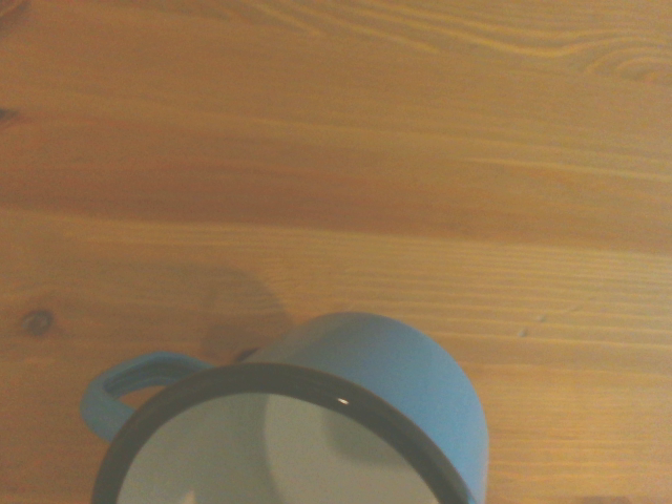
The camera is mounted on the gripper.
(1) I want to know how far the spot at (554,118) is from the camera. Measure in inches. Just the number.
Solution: 11.2
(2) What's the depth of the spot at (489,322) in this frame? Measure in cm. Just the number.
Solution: 26.7
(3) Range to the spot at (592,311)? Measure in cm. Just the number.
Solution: 27.8
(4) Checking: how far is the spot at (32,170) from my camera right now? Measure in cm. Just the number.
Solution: 23.4
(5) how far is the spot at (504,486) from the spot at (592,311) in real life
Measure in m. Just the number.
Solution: 0.084
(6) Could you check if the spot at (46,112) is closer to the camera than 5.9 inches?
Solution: no
